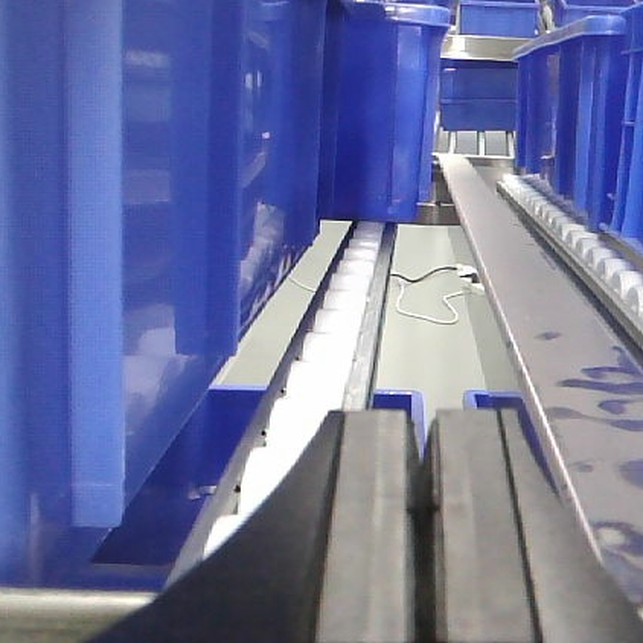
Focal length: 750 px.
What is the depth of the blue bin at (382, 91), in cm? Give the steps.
Actual size ≈ 17.2 cm
Endpoints: (368, 218), (393, 4)
Apparent size = √((393 − 368)² + (218 − 4)²) = 215 px
Depth = focal length × actual size / apparent size = 750 × 17.2 / 215 = 60.0 cm
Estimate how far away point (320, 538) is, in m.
0.08
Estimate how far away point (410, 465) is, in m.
0.09
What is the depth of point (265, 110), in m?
0.33
